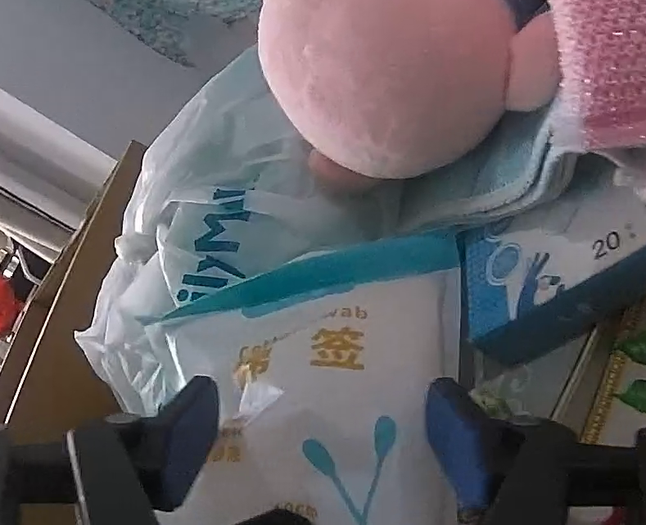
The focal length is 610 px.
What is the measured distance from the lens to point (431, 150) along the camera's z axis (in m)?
0.197

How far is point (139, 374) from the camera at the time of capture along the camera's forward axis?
26.9 centimetres

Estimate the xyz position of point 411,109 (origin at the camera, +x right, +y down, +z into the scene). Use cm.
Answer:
(2.8, -4.9, 18.9)

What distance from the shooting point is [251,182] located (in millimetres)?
261

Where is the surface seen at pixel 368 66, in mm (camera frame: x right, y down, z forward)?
(14, -63, 190)

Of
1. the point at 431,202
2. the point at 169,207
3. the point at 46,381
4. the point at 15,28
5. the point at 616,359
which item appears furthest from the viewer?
the point at 15,28

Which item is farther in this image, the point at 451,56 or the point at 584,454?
the point at 451,56

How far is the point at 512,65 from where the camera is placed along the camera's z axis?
0.177m

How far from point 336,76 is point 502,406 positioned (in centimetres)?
12.3

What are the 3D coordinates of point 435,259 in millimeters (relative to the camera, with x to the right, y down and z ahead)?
(38, -1, 205)

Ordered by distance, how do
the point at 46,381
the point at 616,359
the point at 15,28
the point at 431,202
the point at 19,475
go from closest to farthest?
the point at 19,475 → the point at 616,359 → the point at 431,202 → the point at 46,381 → the point at 15,28

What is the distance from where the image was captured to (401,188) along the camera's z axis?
0.249m

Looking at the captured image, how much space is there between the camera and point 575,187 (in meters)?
0.189

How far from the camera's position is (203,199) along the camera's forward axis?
0.269 m

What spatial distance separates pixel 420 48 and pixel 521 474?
141 mm

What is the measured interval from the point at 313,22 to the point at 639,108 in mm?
123

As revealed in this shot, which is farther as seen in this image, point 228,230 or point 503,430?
point 228,230

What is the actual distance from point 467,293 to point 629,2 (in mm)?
114

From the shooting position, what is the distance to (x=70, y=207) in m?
1.749

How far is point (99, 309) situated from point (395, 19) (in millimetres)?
213

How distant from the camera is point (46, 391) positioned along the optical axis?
0.328 m

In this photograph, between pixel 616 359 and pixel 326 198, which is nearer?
pixel 616 359
